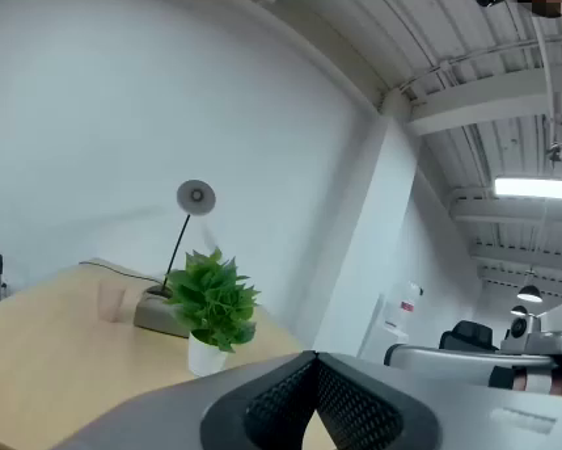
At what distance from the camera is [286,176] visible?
1.169 meters

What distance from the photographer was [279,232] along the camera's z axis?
1.152 metres

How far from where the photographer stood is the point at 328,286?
1.081 metres

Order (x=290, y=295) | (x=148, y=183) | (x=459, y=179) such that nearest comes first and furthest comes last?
(x=148, y=183) < (x=290, y=295) < (x=459, y=179)

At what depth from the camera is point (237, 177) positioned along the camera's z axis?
1051 millimetres

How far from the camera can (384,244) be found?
47.16 inches

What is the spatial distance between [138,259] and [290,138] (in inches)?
40.47

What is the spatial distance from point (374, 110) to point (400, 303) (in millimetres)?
1511

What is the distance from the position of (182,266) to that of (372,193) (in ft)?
3.798

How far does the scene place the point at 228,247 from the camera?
1.029 m

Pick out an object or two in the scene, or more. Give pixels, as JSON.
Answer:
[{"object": "plant", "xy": [212, 307]}]

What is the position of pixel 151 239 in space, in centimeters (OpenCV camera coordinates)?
(-60.5, 4.9, 86.3)

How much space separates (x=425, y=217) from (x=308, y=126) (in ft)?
5.332

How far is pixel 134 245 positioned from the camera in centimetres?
82.6

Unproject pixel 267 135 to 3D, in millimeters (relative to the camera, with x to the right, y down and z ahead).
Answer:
(-81, -507, 1119)

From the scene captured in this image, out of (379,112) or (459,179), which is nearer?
(379,112)

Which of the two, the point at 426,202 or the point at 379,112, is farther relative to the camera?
the point at 426,202

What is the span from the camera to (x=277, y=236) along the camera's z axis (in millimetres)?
1145
